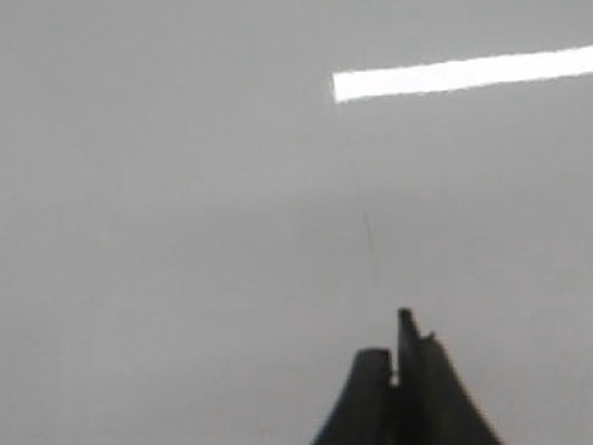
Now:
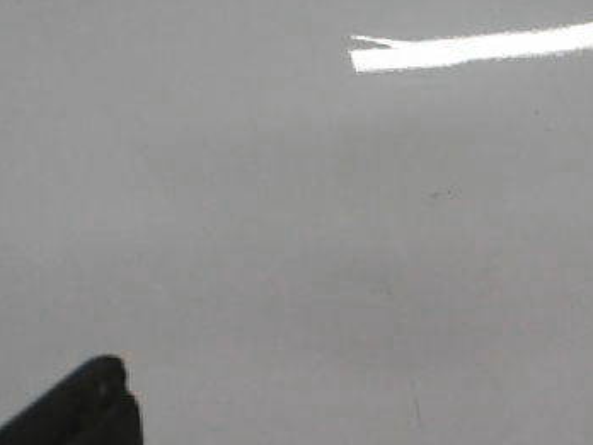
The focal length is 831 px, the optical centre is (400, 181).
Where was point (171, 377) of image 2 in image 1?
[74, 184]
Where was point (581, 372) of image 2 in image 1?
[553, 167]
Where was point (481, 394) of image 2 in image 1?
[436, 196]
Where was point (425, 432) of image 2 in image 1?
[371, 243]
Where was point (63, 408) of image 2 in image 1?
on the gripper
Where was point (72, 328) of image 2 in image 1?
out of view
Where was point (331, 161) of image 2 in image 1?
out of view
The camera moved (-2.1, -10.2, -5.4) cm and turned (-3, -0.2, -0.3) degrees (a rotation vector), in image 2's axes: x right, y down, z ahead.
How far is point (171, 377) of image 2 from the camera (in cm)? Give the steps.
In image 1: (74, 184)
Lens distortion: small
With the camera's turn undone = (74, 184) rotated by (3, 0.2, 0.3) degrees = (77, 139)
Disparity in y = 139 - 377 = -238 px
Pixels from centre = 139 - 181 = -42 px
Depth = (focal length × move down - pixels from centre × move ahead) / disparity = (831 × (-10.2) - (-42) × (-5.4)) / (-238) = (-8476.2 - 226.8) / (-238) = -8703 / (-238) = 36.6 cm
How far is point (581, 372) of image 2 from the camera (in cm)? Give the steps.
In image 1: (553, 167)
Lens distortion: small
With the camera's turn undone = (553, 167) rotated by (3, 0.2, 0.3) degrees = (557, 124)
Disparity in y = 124 - 372 = -248 px
Pixels from centre = 124 - 181 = -57 px
Depth = (focal length × move down - pixels from centre × move ahead) / disparity = (831 × (-10.2) - (-57) × (-5.4)) / (-248) = (-8476.2 - 307.8) / (-248) = -8784 / (-248) = 35.4 cm
